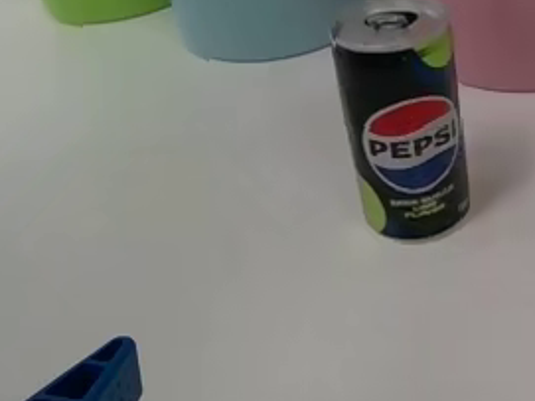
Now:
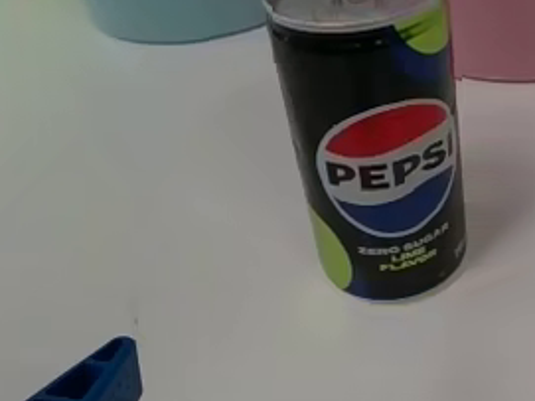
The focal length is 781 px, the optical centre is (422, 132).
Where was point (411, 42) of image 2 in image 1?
[425, 59]
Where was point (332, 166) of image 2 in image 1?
[372, 143]
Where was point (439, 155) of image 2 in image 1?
[445, 136]
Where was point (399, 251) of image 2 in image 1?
[418, 204]
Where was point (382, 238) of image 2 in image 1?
[406, 193]
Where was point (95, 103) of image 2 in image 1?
[195, 107]
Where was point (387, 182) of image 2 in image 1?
[410, 153]
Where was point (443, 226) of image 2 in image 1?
[449, 186]
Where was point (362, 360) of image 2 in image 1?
[392, 277]
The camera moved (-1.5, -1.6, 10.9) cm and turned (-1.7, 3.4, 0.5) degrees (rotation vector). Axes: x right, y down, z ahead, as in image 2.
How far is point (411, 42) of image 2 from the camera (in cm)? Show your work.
In image 1: (425, 59)
Lens distortion: small
Without the rotation = (425, 59) rotated by (1.7, -3.4, -0.5) degrees = (378, 36)
Disparity in x = 378 − 411 = -33 px
Pixels from centre = 378 − 422 = -44 px
Depth = (focal length × move right − pixels from centre × move ahead) / disparity = (781 × (-1.5) − (-44) × 10.9) / (-33) = (-1171.5 − (-479.6)) / (-33) = -691.9 / (-33) = 21.0 cm
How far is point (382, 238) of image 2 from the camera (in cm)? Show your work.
In image 1: (406, 193)
Lens distortion: small
Without the rotation = (406, 193) rotated by (1.7, -3.4, -0.5) degrees = (360, 170)
Disparity in y = 170 − 238 = -68 px
Pixels from centre = 170 − 132 = 38 px
Depth = (focal length × move down − pixels from centre × move ahead) / disparity = (781 × (-1.6) − 38 × 10.9) / (-68) = (-1249.6 − 414.2) / (-68) = -1663.8 / (-68) = 24.5 cm
